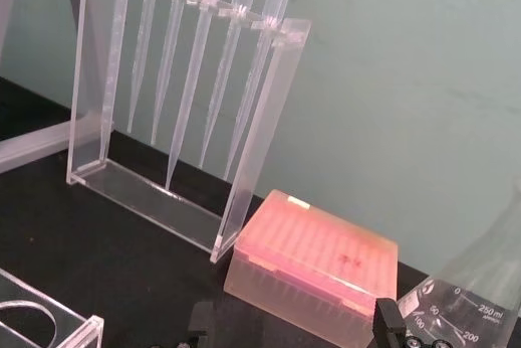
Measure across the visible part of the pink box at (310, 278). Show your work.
Physical size ≈ 9.4 cm
Edge pixels: (290, 322), (340, 218)
Size in the image = √((340 - 290)² + (322 - 218)²) = 115 px
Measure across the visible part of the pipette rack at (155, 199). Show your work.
Physical size ≈ 15.8 cm
Edge pixels: (75, 70), (271, 138)
Size in the image = √((271 - 75)² + (138 - 70)²) = 207 px
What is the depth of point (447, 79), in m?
0.585
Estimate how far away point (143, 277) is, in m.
0.286
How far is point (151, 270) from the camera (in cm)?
29.4
